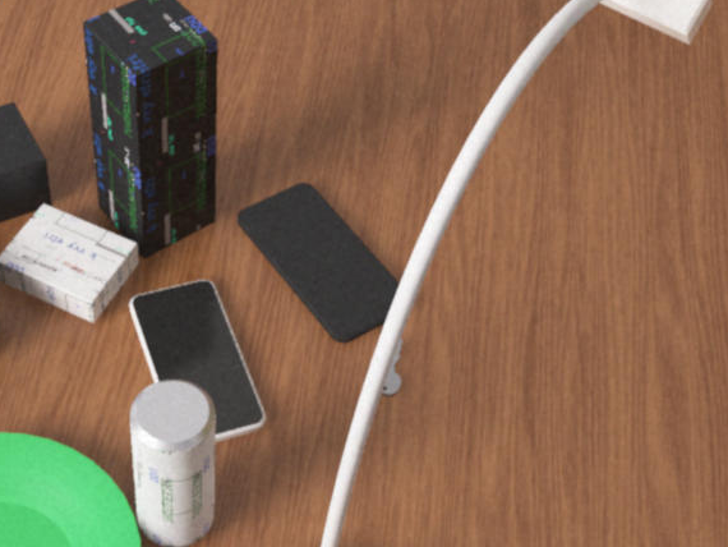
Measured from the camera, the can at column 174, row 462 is 83.0 centimetres away.
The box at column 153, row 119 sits 96.5 centimetres from the camera.
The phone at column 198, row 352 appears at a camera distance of 101.5 centimetres.
